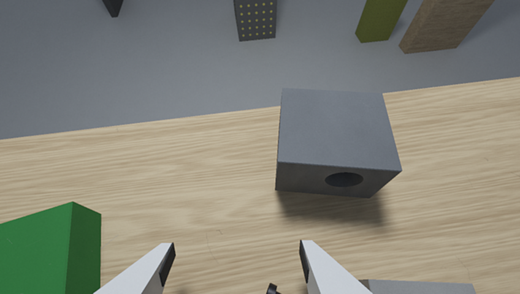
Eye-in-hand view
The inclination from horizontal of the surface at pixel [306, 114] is 0 deg.
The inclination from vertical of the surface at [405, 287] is 90 deg.
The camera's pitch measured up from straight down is 32 deg.
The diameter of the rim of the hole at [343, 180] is 0.024 meters.
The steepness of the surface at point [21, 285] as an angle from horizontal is 0 deg.
